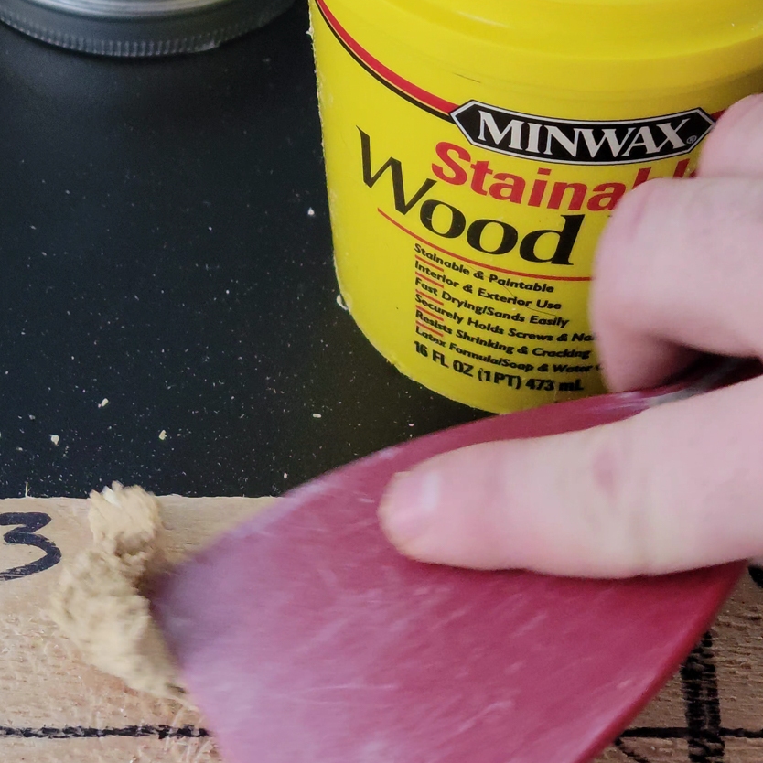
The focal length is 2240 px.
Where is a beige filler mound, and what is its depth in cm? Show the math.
Position in the image: (118, 593)
Endpoints: (110, 486), (126, 684)
Size in pixels = sqrt((126 - 110)^2 + (684 - 486)^2) = 199 px
Actual size ≈ 3.2 cm
Distance from the camera = focal length * actual size / size in pixels = 2240 * 3.2 / 199 = 36.0 cm
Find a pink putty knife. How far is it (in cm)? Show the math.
Position in the image: (413, 668)
Endpoints: (220, 747), (737, 568)
Size in pixels = sqrt((737 - 220)^2 + (747 - 568)^2) = 547 px
Actual size ≈ 8.7 cm
Distance from the camera = focal length * actual size / size in pixels = 2240 * 8.7 / 547 = 35.6 cm
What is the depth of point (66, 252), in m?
0.452
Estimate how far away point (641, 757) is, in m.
0.380
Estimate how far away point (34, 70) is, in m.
0.476
